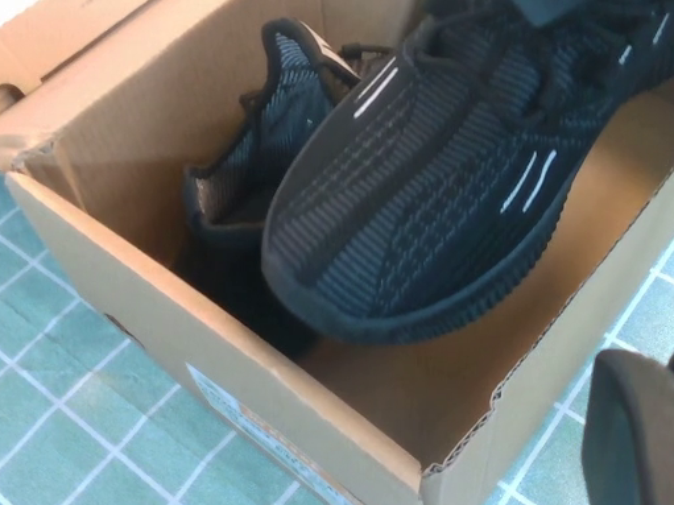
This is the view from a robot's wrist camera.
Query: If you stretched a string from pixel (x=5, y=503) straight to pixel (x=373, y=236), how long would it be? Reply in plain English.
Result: The direct distance between pixel (x=5, y=503) and pixel (x=373, y=236) works out to 255 millimeters.
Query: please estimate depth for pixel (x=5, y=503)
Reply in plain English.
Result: In this image, the depth of pixel (x=5, y=503) is roughly 374 millimeters.
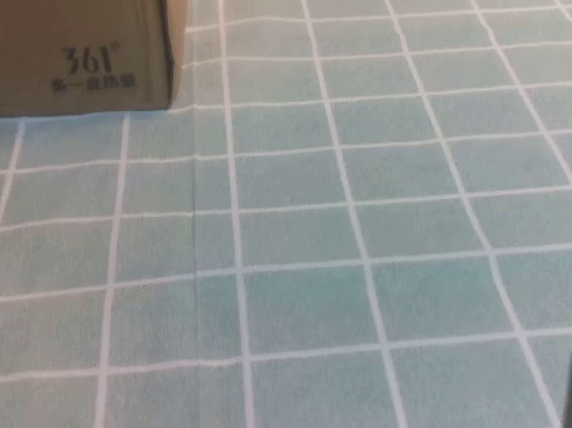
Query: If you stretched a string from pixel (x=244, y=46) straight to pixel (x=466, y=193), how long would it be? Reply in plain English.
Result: The direct distance between pixel (x=244, y=46) and pixel (x=466, y=193) works out to 162 millimeters.
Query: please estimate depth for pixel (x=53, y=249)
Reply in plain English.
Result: In this image, the depth of pixel (x=53, y=249) is roughly 323 millimeters.
